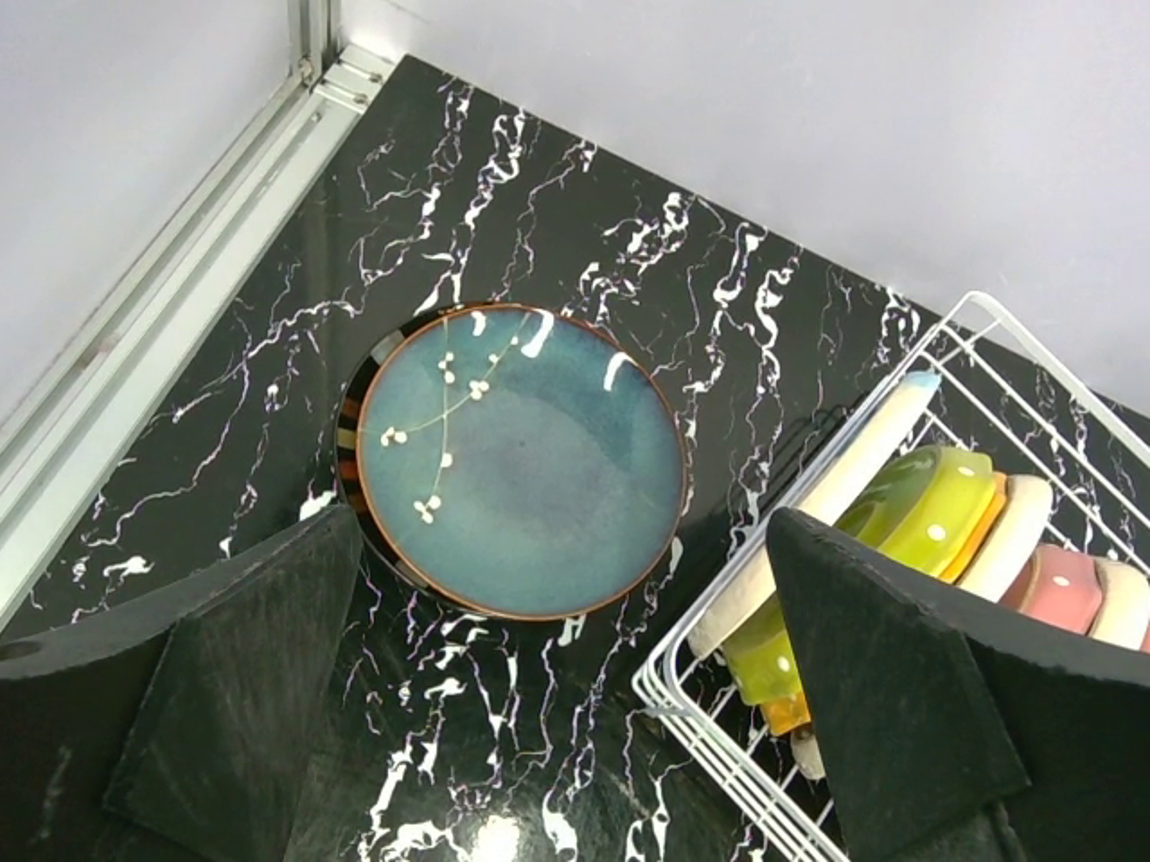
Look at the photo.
Query: Which vertical rule-of-thirds line is the rack at (1055, 435) nearer to: right or left?
Result: Right.
Query: Which side of the photo is the rack at (1055, 435) not on, right or left?
Result: Left.
